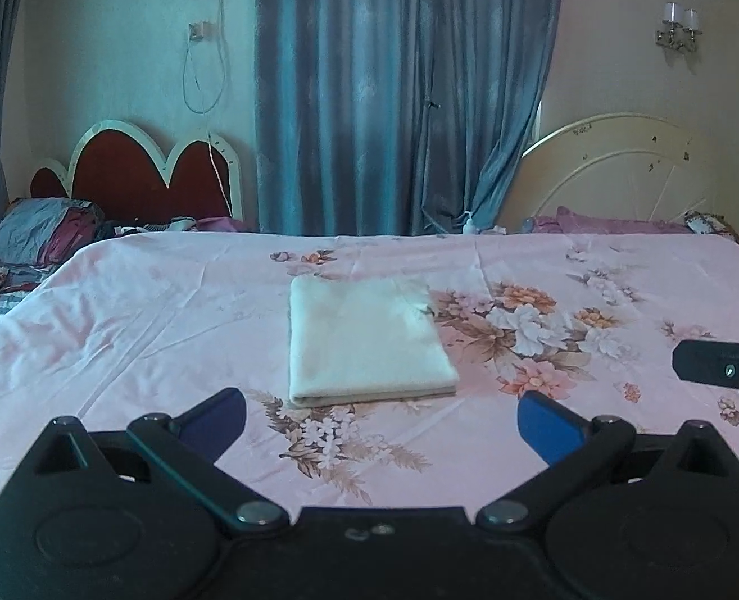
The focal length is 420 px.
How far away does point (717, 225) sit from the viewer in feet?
6.050

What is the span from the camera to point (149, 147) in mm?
1820

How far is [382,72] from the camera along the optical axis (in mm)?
1692

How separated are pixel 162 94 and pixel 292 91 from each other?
0.714 meters

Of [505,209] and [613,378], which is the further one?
[505,209]

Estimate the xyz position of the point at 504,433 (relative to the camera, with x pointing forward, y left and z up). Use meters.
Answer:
(0.388, -0.135, -0.135)

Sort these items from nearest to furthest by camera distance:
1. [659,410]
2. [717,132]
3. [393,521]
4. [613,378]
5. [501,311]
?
[393,521], [659,410], [613,378], [501,311], [717,132]

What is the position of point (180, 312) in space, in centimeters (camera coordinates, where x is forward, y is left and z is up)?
(60.7, 29.5, -2.0)

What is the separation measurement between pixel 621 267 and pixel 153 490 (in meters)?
0.927

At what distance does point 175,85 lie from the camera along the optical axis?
5.708 feet

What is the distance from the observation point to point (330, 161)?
1.867 metres

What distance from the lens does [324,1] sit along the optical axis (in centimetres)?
152.6

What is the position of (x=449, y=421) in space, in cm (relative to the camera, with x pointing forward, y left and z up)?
(40.8, -8.1, -12.3)

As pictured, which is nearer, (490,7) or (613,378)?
(613,378)

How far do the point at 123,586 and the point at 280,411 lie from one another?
0.393m

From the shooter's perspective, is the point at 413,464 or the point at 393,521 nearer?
the point at 393,521

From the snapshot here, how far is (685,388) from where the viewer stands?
1.414 ft

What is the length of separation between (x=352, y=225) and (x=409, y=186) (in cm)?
34.0

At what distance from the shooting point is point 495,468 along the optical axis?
13.80 inches

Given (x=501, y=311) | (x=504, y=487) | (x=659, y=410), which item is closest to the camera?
(x=504, y=487)

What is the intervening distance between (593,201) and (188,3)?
7.715 ft

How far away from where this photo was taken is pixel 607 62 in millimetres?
1655

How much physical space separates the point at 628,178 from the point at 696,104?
73.2cm
